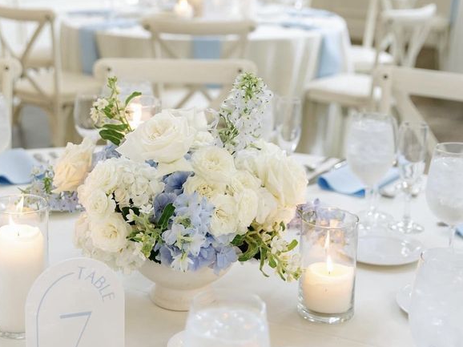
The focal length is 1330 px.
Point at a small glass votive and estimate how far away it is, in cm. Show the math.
Position in the image: (14, 257)
Edge pixels: (6, 336), (22, 195)
Size in the image = sqrt((22 - 6)^2 + (336 - 195)^2) = 142 px
True size: about 17.9 cm
Distance from the camera = focal length * true size / size in the image = 1330 * 17.9 / 142 = 167.7 cm
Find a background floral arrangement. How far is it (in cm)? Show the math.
Position in the image: (186, 188)
Edge pixels: (54, 181), (303, 193)
Size in the image = sqrt((303 - 54)^2 + (193 - 181)^2) = 249 px
True size: about 31.0 cm
Distance from the camera = focal length * true size / size in the image = 1330 * 31.0 / 249 = 165.6 cm
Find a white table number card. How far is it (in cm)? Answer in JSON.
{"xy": [75, 332], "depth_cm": 156.1}
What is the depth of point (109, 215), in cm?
163.9
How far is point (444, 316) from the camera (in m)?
1.44
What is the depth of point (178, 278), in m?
1.72
